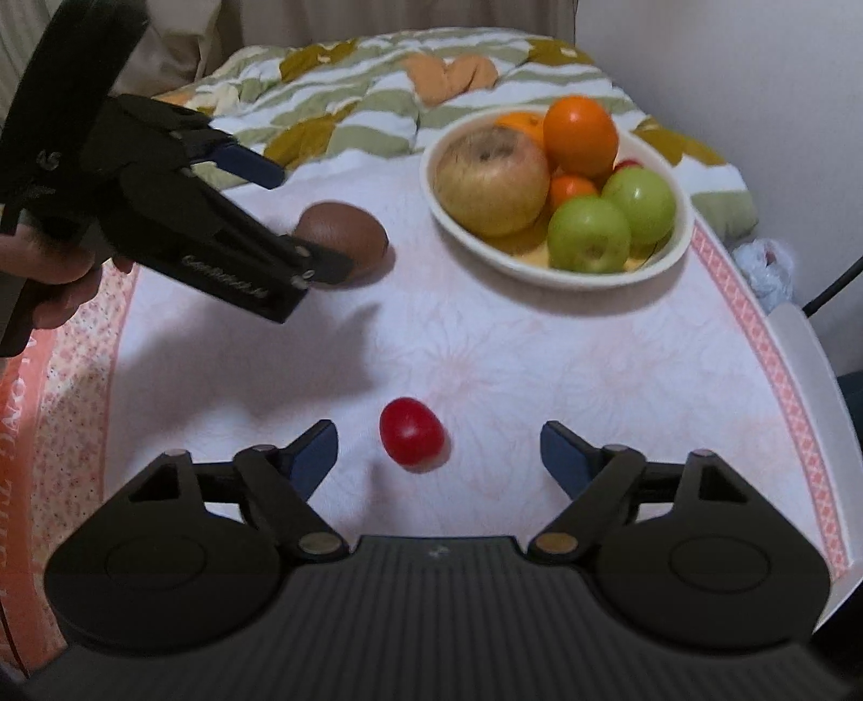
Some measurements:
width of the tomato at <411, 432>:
3 centimetres
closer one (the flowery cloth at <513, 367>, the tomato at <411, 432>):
the tomato
